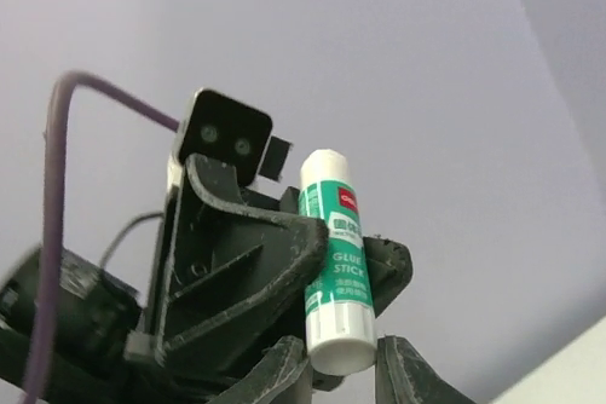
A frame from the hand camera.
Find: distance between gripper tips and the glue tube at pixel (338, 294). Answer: Looks like 1.7 cm.
